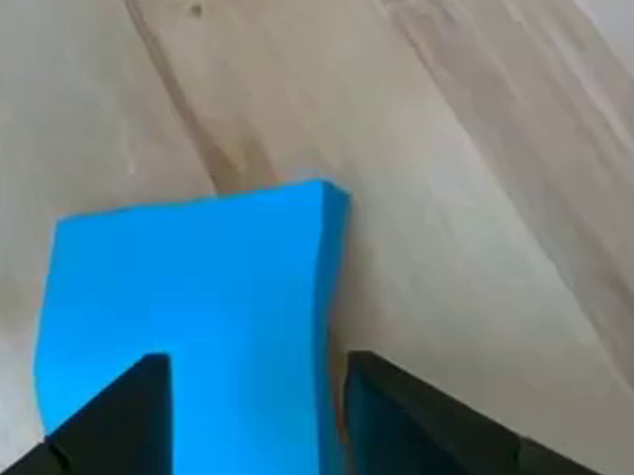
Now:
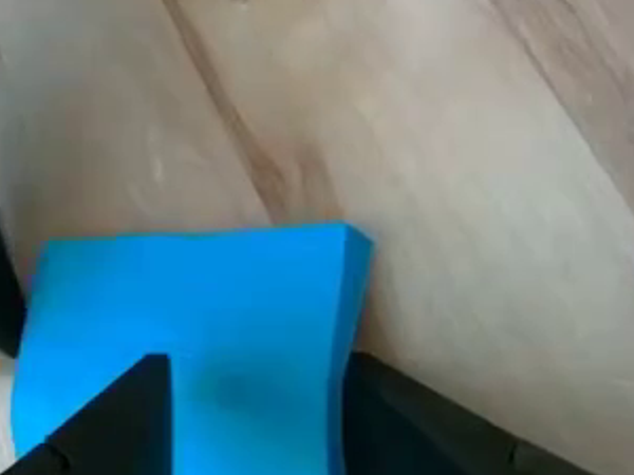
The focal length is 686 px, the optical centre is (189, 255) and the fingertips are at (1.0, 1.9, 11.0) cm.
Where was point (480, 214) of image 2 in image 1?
[389, 192]
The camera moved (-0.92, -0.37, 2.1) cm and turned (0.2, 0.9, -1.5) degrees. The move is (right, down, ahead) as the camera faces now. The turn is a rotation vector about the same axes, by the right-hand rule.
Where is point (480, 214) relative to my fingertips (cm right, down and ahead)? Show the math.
Match in image 1: (389, 192)
Lens distortion: small
Corrected for the turn = (389, 192) rotated by (-0.2, -0.9, 1.5) degrees = (379, 200)
Disparity in x = 379 - 480 = -101 px
Pixels from centre = 379 - 189 = 190 px
Depth = (focal length * move right - pixels from centre * move ahead) / disparity = (686 * (-0.92) - 190 * 2.1) / (-101) = (-631.12 - 399) / (-101) = -1030.12 / (-101) = 10.2 cm
Right of the camera = (x - centre x) * depth / focal length = (480 - 189) * 10.2 / 686 = 4.3 cm
Down from the camera = (y - centre y) * depth / focal length = (214 - 255) * 10.2 / 686 = -0.6 cm
Offset = (right, down, depth) - fingertips = (4.3, -0.6, 10.2) - (1.0, 1.9, 11.0) = (3.3, -2.5, -0.8) cm
Between the fingers? no
